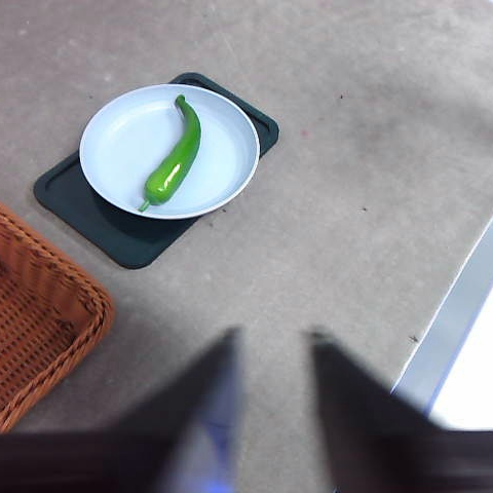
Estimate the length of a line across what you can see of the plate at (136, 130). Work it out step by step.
Physical size ≈ 20.0 cm
Opposite edges: (80, 152), (258, 152)
Size in pixels = 258 - 80 = 178 px
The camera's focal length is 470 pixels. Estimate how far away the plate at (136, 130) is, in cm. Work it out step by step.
Depth = focal length * physical size / size in pixels = 470 * 20.0 / 178 = 52.8 cm
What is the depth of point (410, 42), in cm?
72.0
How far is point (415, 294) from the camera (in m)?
0.506
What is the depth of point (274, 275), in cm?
49.9
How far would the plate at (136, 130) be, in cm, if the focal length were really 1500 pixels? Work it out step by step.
Depth = focal length * physical size / size in pixels = 1500 * 20.0 / 178 = 168.5 cm
